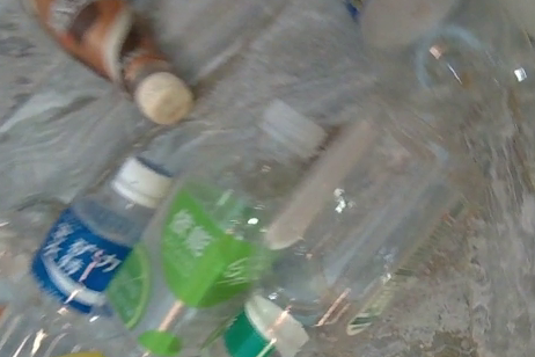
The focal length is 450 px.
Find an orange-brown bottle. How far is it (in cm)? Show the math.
Position in the image: (79, 7)
Opposite edges: (81, 61), (131, 10)
Span in pixels = √((131 − 81)² + (61 − 10)²) = 71 px
Physical span ≈ 5.0 cm
Depth = focal length × physical span / span in pixels = 450 × 5.0 / 71 = 31.7 cm
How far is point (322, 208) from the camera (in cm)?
20.7
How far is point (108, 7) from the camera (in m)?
0.31
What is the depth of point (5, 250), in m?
0.29
